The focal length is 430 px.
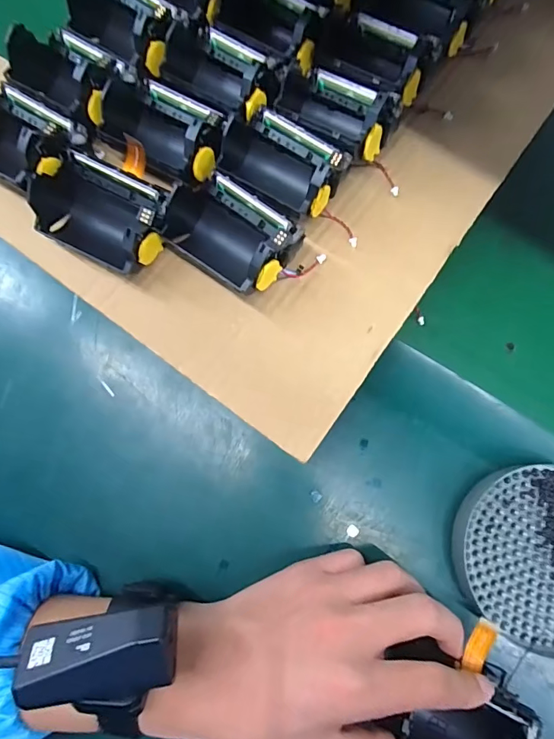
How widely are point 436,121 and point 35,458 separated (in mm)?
374

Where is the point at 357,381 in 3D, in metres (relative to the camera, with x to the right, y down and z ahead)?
(0.049, 0.007, 0.264)

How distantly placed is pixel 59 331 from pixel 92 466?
103mm

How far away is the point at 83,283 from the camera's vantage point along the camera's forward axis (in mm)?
270

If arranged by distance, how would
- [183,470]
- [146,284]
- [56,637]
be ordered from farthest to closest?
[183,470]
[146,284]
[56,637]

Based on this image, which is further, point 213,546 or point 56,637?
point 213,546

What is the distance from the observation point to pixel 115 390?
1.030 ft

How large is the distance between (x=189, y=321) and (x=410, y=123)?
0.21 metres

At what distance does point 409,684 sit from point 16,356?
32.3 centimetres

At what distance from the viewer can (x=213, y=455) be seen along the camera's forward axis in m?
0.30

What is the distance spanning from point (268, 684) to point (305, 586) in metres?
0.05

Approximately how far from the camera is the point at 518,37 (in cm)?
32.2

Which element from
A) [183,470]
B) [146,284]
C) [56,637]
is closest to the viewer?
[56,637]

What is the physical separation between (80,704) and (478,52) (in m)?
0.47

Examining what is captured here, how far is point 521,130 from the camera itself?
12.30 inches

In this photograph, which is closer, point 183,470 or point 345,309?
point 345,309

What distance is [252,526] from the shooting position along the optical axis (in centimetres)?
29.6

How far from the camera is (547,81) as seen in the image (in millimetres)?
318

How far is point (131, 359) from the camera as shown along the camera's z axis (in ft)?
1.04

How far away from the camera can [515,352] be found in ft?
1.09

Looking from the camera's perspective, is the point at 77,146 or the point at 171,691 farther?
the point at 77,146

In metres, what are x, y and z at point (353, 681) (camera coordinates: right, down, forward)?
(0.037, 0.150, 0.209)

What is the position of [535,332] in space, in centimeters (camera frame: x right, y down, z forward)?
(20.2, -2.9, 33.8)
